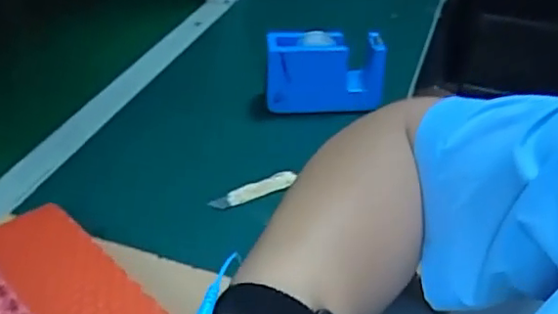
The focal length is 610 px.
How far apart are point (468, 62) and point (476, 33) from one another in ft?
0.299

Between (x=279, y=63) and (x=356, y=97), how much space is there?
0.098m

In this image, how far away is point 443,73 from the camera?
1775 millimetres

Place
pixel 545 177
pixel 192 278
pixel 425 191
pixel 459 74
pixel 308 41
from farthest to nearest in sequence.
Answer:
pixel 459 74 → pixel 308 41 → pixel 192 278 → pixel 425 191 → pixel 545 177

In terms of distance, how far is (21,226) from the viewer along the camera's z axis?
0.499m

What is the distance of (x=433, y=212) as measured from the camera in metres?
0.352

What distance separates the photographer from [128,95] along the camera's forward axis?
2.373 feet

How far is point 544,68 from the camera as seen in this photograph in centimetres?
175.0

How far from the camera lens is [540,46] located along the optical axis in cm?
170.4

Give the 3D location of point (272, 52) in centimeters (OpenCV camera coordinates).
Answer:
(-0.7, -11.1, 65.0)

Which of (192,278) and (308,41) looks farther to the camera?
(308,41)

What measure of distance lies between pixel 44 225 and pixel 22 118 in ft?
1.825

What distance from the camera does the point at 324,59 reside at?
2.156 feet

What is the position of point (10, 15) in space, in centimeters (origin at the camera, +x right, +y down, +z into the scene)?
(-40.9, -21.7, 95.8)

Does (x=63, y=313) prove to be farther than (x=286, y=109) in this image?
No

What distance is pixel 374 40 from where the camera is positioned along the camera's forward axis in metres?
0.676

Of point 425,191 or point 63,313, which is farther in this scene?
point 63,313

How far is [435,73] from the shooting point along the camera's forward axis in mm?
1747

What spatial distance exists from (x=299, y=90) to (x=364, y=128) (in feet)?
0.910

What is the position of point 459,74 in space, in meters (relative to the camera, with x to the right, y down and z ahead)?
(0.530, -0.241, 1.765)

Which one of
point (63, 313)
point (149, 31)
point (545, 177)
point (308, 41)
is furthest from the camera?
point (149, 31)

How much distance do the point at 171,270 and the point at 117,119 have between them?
9.97 inches

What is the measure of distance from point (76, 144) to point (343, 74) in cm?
29.2
